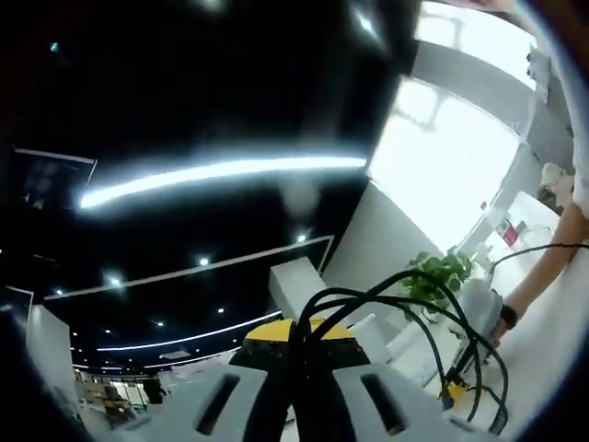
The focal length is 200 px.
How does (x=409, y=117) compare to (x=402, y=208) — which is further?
(x=402, y=208)

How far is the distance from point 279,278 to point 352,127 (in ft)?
8.77

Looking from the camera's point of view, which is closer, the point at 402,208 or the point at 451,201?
the point at 451,201

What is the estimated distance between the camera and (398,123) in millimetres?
2267

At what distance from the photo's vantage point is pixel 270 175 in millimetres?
2406

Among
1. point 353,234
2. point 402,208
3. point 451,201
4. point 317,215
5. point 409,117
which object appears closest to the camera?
point 451,201

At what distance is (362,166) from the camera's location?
9.697 feet

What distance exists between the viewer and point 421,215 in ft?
7.66

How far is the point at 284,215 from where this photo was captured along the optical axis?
295.4 centimetres

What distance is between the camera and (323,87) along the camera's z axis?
1.87m

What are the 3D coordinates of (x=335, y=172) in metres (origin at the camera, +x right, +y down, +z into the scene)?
(0.514, -0.781, 2.845)

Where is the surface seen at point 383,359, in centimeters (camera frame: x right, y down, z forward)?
(34.5, 57.0, 61.9)

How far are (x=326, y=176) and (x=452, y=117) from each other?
79.61 inches

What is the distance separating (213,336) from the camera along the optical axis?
171.82 inches

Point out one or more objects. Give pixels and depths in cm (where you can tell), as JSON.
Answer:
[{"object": "potted plant", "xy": [442, 272], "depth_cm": 66.9}, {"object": "black data cable", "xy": [402, 299]}]

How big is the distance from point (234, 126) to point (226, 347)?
20.687ft

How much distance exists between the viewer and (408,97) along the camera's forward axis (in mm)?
1974

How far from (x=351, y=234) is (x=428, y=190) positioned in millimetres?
1842
